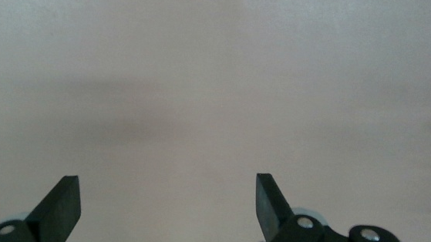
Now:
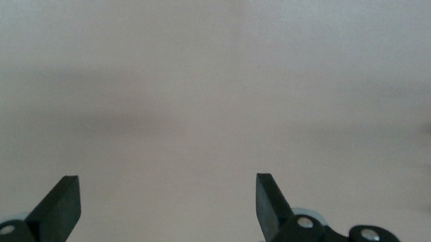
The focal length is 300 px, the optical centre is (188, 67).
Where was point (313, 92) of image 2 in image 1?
[311, 90]
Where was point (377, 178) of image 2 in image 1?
[382, 177]
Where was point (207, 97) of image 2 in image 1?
[204, 99]
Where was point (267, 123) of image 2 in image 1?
[266, 123]
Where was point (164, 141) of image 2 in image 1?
[164, 143]
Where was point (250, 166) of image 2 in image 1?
[251, 167]
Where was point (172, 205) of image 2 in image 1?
[174, 206]
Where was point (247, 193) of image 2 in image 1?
[249, 193]
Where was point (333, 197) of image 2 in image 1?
[337, 198]
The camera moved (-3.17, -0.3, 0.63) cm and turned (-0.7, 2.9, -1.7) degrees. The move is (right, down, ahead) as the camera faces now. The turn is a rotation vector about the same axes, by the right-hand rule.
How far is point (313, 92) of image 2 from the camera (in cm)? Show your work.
Same point in image 1: (311, 90)
Lens distortion: small
Corrected for the turn = (311, 90) rotated by (0.7, -2.9, 1.7) degrees = (293, 89)
Parallax in x = 293 - 313 = -20 px
Pixels from centre = 293 - 188 = 105 px
Depth = (focal length * move right - pixels from centre * move ahead) / parallax = (300 * (-3.17) - 105 * 0.63) / (-20) = (-951 - 66.15) / (-20) = -1017.15 / (-20) = 50.9 cm
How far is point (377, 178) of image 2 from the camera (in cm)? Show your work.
Same point in image 1: (382, 177)
Lens distortion: small
Corrected for the turn = (382, 177) rotated by (0.7, -2.9, 1.7) degrees = (357, 175)
Parallax in x = 357 - 377 = -20 px
Pixels from centre = 357 - 188 = 169 px
Depth = (focal length * move right - pixels from centre * move ahead) / parallax = (300 * (-3.17) - 169 * 0.63) / (-20) = (-951 - 106.47) / (-20) = -1057.47 / (-20) = 52.9 cm
